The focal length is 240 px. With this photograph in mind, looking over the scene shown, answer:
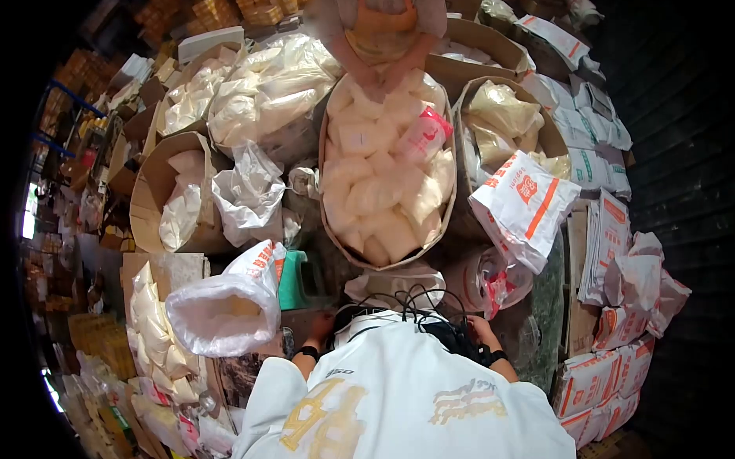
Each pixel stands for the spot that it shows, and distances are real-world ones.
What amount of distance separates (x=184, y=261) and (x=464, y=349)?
1121mm

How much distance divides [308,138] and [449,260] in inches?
42.18

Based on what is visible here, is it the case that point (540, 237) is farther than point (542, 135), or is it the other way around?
point (542, 135)

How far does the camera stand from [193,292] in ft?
1.86

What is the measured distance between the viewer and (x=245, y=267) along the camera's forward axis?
73.4 centimetres

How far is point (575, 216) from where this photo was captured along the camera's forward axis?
1.30m

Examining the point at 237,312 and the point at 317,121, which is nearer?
the point at 237,312

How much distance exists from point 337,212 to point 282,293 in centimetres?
52.3

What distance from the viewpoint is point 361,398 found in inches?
10.27

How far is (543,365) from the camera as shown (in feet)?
4.13

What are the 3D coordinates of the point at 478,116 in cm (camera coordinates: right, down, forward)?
(53.5, -56.3, 100.8)

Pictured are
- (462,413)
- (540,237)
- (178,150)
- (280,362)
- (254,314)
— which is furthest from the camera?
(178,150)

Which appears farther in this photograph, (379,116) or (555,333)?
(555,333)

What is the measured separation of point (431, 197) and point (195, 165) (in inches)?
52.89

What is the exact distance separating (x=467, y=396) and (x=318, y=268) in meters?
1.26

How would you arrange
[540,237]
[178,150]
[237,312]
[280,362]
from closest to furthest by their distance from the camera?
[280,362], [540,237], [237,312], [178,150]

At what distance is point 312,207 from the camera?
117.0 cm

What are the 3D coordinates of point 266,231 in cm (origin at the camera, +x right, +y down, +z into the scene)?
(-49.0, 0.9, 110.6)

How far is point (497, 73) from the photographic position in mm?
943

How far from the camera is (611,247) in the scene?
3.730 feet

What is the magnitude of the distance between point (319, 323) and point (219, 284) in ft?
1.07

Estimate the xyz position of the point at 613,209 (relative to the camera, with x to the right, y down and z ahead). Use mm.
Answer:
(1886, -183, 1124)

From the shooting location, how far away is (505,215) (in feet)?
2.59
